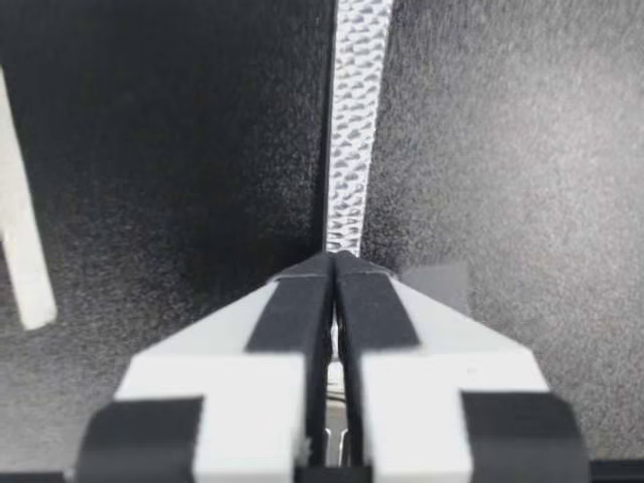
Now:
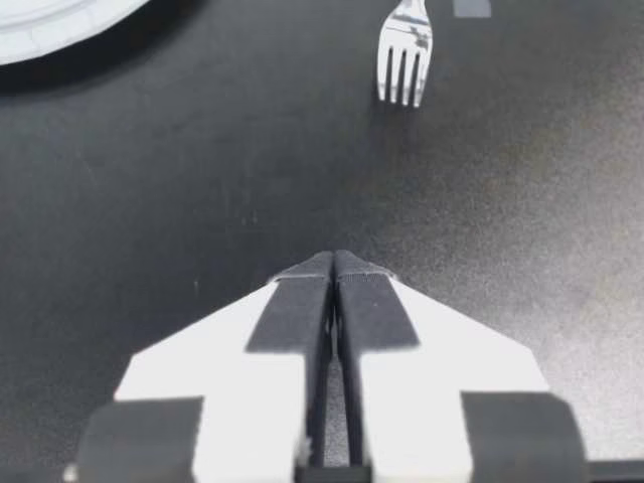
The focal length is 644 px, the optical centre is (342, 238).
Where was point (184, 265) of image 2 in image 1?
out of view
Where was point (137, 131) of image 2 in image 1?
out of view
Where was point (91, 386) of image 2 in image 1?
out of view
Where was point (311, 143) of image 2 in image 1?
out of view
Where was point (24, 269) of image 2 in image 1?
out of view
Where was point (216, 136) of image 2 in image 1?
out of view
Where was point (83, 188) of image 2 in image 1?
out of view
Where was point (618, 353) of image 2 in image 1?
out of view
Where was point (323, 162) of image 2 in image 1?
out of view
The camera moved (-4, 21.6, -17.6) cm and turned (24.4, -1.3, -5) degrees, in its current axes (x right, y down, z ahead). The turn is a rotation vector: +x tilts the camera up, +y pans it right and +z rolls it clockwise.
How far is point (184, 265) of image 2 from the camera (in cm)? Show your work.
Same point in image 1: out of view, so can't triangulate
Depth ~ 28.2 cm
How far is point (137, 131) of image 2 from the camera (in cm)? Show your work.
Same point in image 1: out of view, so can't triangulate
Depth ~ 29.6 cm
